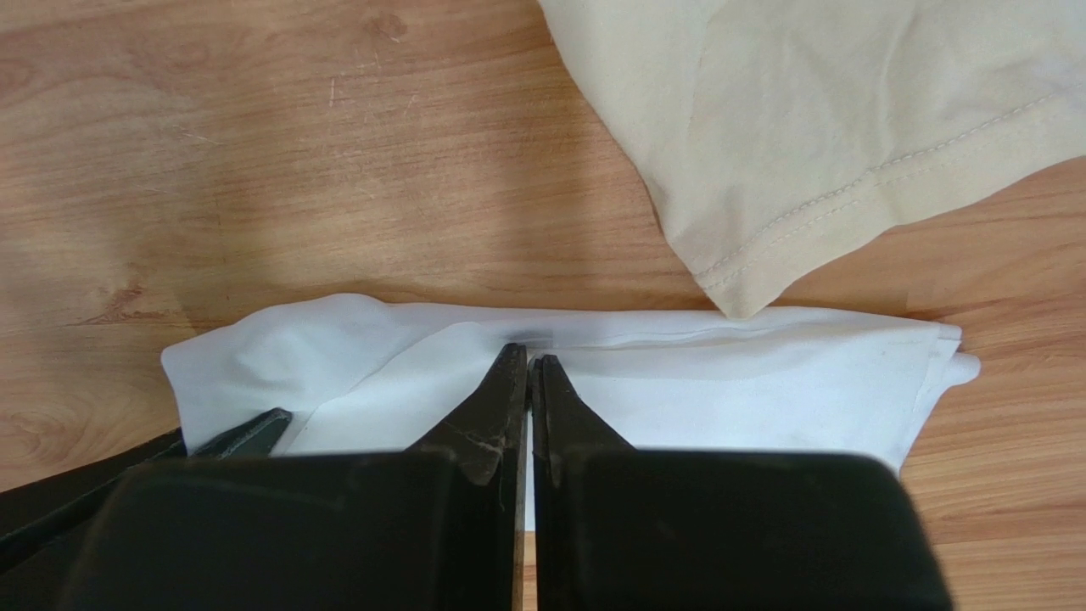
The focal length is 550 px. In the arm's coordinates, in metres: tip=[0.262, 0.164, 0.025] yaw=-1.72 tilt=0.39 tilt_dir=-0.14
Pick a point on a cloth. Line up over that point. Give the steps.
Cloth: at (801, 378)
Spot straight below the gripper: (534, 340)
Error right in the picture ≈ 0.080 m
Error up in the picture ≈ -0.013 m
Picture right, in the arm's axes = (cos(yaw), sin(yaw)) = (cos(-1.72), sin(-1.72)) = (-0.149, -0.989)
Picture up, in the arm's axes = (-sin(yaw), cos(yaw)) = (0.989, -0.149)
Move = error right × picture right + error up × picture up = 0.080 × (-0.149, -0.989) + (-0.013) × (0.989, -0.149) = (-0.025, -0.077) m
New position = tip + move = (0.262, 0.164) + (-0.025, -0.077) = (0.237, 0.087) m
Length of the move = √((-0.025)² + (-0.077)²) = 0.081 m
Lined up before the move (within 0.02 m)? 0.081 ≥ 0.02, so no
